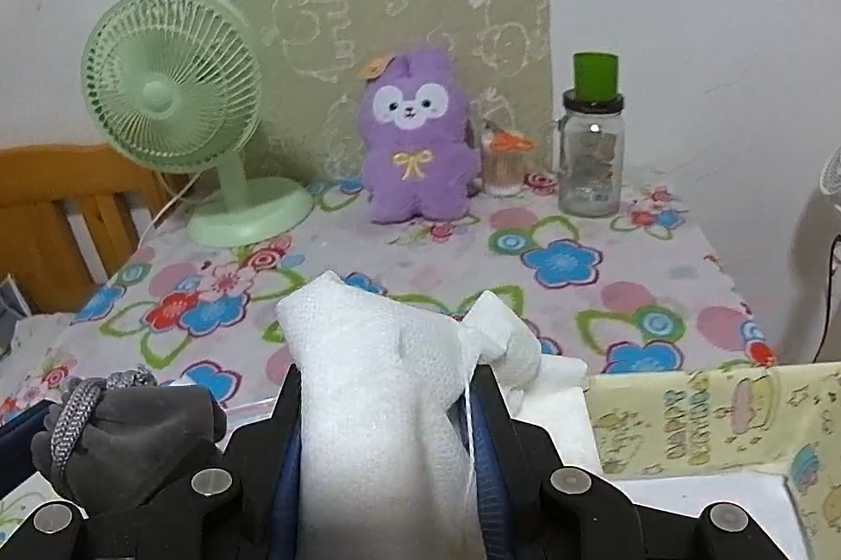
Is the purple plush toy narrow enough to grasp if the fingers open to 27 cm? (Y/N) Y
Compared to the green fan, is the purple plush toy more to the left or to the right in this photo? Right
